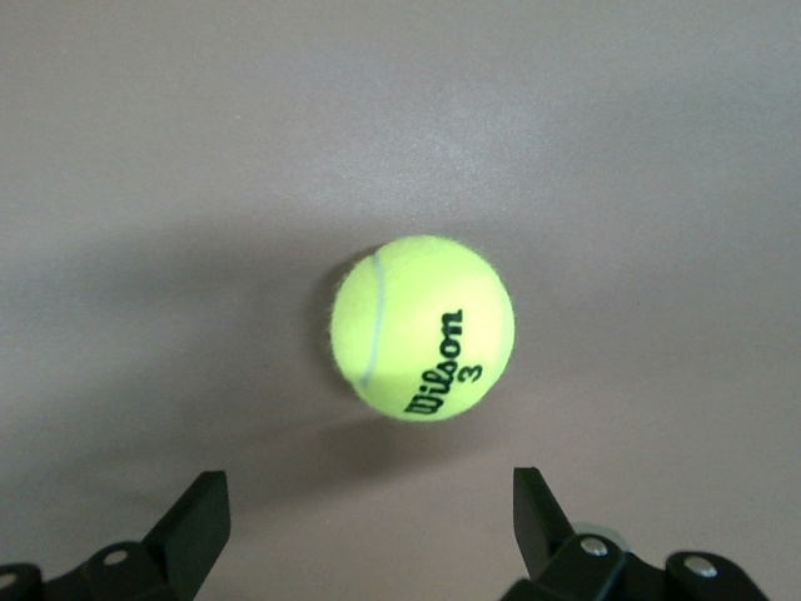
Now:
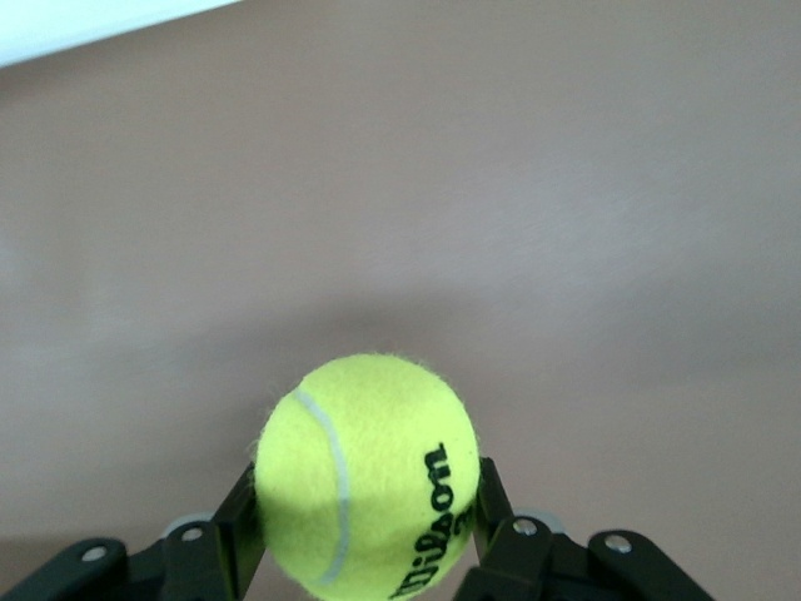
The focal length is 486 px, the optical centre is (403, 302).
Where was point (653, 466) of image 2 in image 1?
[447, 484]
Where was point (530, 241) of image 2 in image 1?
[225, 149]
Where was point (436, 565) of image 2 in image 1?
moved
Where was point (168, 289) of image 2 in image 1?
out of view
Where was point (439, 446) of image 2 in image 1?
moved
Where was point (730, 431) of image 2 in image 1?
[548, 423]
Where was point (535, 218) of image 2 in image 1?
[230, 109]
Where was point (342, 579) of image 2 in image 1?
moved
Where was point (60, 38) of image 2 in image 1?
out of view
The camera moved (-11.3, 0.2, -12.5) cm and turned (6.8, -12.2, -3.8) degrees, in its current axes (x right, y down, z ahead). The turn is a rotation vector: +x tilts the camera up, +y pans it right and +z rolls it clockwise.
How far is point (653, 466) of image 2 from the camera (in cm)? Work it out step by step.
Match in image 1: (447, 484)
Lens distortion: small
With the camera's turn undone = (447, 484) rotated by (-6.8, 12.2, 3.8) degrees = (545, 569)
Parallax in x = 545 − 653 = -108 px
Pixels from centre = 545 − 403 = 142 px
Depth = (focal length × move right − pixels from centre × move ahead) ÷ parallax = (486 × (-11.3) − 142 × (-12.5)) ÷ (-108) = (-5491.8 − (-1775)) ÷ (-108) = -3716.8 ÷ (-108) = 34.4 cm
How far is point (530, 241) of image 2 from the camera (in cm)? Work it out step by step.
Match in image 1: (225, 149)
Lens distortion: small
With the camera's turn undone = (225, 149) rotated by (-6.8, 12.2, 3.8) degrees = (347, 209)
Parallax in x = 347 − 530 = -183 px
Pixels from centre = 347 − 403 = -56 px
Depth = (focal length × move right − pixels from centre × move ahead) ÷ parallax = (486 × (-11.3) − (-56) × (-12.5)) ÷ (-183) = (-5491.8 − 700) ÷ (-183) = -6191.8 ÷ (-183) = 33.8 cm
